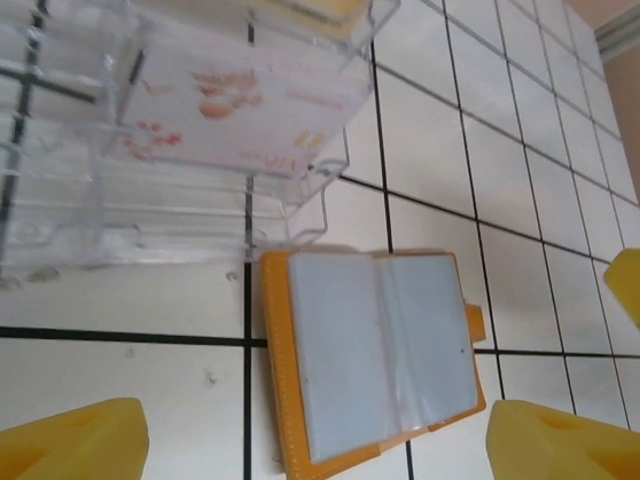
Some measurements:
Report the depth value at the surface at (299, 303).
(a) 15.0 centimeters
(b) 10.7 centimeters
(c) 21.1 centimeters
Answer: (c)
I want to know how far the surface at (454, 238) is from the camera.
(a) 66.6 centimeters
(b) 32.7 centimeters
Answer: (b)
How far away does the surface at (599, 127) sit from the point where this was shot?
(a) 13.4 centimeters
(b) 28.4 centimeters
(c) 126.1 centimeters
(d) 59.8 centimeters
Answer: (d)
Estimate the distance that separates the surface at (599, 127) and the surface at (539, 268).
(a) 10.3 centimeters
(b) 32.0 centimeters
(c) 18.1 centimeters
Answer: (b)
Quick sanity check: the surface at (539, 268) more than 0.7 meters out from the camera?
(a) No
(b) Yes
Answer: (a)
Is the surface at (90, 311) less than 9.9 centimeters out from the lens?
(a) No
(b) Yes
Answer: (a)
